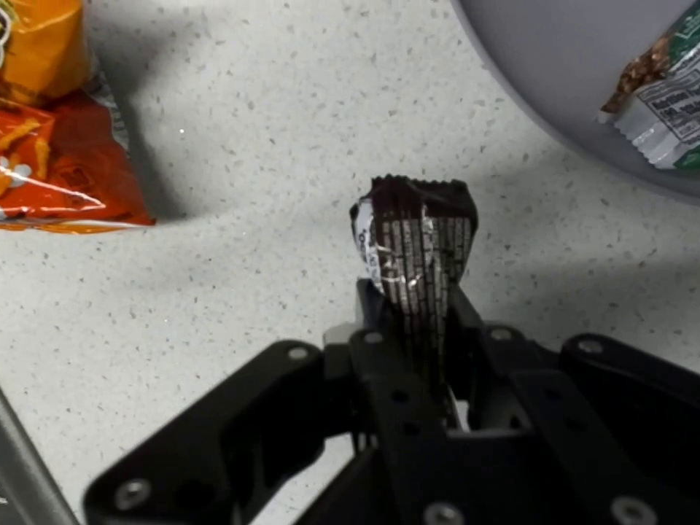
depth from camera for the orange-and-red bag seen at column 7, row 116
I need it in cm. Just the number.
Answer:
18.6
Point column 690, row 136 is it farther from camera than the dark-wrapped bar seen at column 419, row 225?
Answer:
Yep
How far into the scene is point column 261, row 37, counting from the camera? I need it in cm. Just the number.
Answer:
20.8
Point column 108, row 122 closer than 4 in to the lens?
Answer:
Nope
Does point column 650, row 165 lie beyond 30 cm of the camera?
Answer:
Nope
